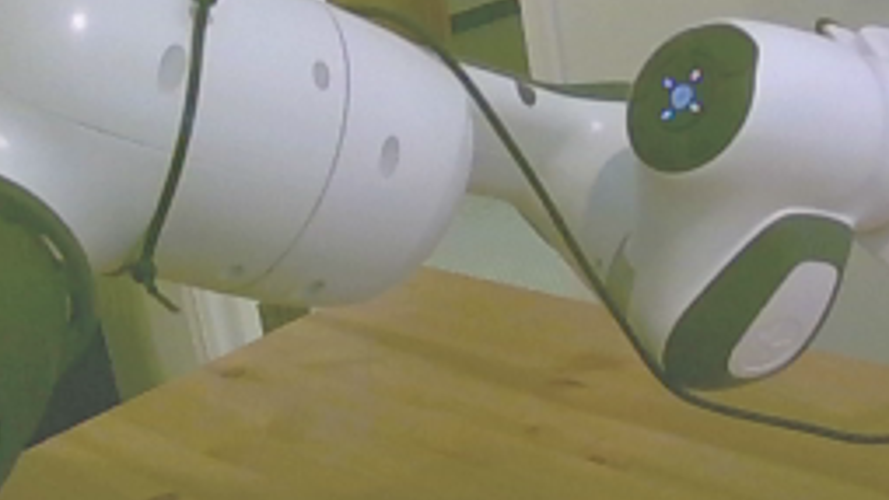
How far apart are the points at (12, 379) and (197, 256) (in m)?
0.087
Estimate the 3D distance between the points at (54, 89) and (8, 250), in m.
0.052
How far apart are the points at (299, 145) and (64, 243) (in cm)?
7.9
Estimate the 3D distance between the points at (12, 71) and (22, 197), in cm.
4.0
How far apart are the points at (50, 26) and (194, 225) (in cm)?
7.4
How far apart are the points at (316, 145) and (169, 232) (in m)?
0.052
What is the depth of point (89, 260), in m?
0.411
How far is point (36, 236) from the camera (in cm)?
37.0
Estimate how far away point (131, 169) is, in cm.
40.3
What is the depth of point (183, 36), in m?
0.412
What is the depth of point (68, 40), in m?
0.391
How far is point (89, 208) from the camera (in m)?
0.401
